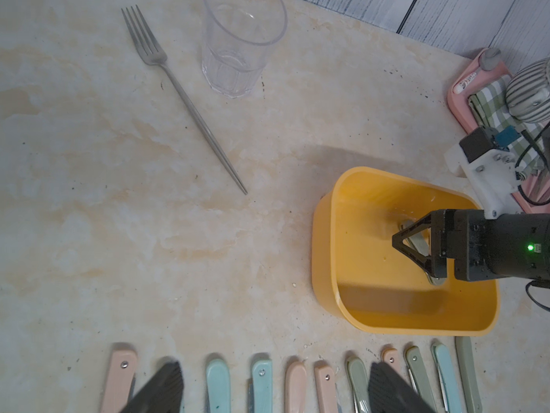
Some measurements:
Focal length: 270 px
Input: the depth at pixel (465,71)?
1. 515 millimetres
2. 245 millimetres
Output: 1
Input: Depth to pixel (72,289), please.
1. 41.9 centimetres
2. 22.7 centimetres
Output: 2
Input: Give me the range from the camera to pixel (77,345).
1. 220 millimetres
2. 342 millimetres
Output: 1
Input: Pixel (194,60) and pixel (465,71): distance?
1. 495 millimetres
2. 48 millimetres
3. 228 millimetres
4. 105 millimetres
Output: 1
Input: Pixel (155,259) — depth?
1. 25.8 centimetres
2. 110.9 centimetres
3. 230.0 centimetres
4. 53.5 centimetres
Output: 1
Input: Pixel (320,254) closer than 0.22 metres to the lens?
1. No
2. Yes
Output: 1
